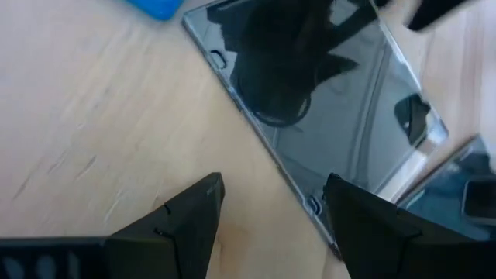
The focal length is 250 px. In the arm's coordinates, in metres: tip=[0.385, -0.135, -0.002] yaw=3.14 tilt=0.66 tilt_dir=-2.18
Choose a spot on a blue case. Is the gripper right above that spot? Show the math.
Blue case: pixel (163, 12)
Where the gripper would land: (264, 185)
Error right in the picture ~ -0.050 m
Error up in the picture ~ 0.068 m
Picture right, in the arm's axes = (cos(yaw), sin(yaw)) = (cos(3.14), sin(3.14)) = (-1.000, 0.002)
Picture up, in the arm's axes = (-sin(yaw), cos(yaw)) = (-0.002, -1.000)
Move = error right * picture right + error up * picture up = -0.050 * (-1.000, 0.002) + 0.068 * (-0.002, -1.000) = (0.050, -0.068) m
Target = tip + move = (0.385, -0.135) + (0.050, -0.068) = (0.435, -0.203) m
Distance to move = sqrt(0.050**2 + (-0.068)**2) = 0.084 m
Lined up (within 0.02 m)? 0.084 >= 0.02, so no
